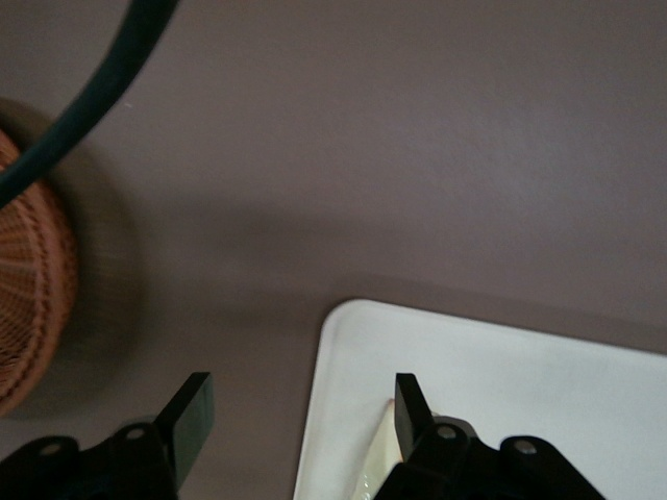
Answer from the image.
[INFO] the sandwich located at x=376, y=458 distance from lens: 35.9 cm
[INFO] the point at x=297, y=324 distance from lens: 34.6 cm
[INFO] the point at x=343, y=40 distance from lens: 30.2 cm
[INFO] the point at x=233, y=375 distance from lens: 36.1 cm
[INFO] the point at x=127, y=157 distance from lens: 33.4 cm
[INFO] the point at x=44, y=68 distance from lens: 32.8 cm
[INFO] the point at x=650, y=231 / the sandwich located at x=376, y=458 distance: 29.0 cm
